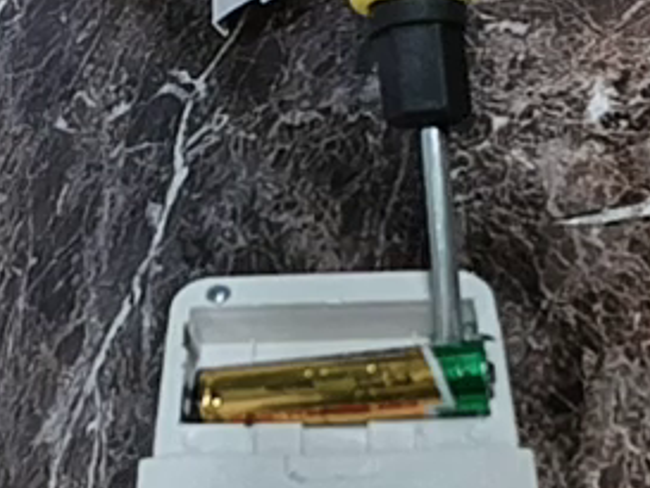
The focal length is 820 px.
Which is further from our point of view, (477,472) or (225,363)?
(225,363)

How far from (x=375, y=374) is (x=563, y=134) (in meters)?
0.132

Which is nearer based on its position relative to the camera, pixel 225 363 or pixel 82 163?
pixel 225 363

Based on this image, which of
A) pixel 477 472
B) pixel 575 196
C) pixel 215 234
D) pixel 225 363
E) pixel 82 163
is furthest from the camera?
pixel 82 163

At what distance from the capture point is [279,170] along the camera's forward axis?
0.278 meters

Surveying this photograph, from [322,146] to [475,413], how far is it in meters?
0.173

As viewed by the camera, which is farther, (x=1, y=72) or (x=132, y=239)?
(x=1, y=72)

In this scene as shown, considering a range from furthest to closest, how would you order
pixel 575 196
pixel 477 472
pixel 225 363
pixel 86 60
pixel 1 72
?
pixel 1 72 > pixel 86 60 > pixel 575 196 > pixel 225 363 > pixel 477 472

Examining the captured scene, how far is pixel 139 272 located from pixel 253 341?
0.178 metres

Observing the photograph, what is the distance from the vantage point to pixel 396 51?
11.6 cm

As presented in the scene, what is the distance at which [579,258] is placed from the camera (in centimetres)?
20.1

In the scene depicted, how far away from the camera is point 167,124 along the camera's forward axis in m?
0.329

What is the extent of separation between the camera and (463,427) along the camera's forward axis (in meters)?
0.108

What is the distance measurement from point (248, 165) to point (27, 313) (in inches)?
4.66

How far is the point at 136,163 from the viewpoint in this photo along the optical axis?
32.9 centimetres

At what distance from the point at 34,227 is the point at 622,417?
27.1cm

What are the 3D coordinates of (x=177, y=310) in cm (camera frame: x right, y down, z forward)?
(-2.3, 1.0, 12.7)

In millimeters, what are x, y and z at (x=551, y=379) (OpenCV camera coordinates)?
(55, 32, 190)

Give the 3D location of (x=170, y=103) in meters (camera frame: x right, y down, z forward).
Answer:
(-0.064, -0.059, 0.336)

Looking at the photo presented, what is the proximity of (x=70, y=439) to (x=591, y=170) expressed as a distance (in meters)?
0.196

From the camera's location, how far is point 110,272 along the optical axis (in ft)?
0.999

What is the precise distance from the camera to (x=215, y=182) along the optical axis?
0.294m

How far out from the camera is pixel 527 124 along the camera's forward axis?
0.229m
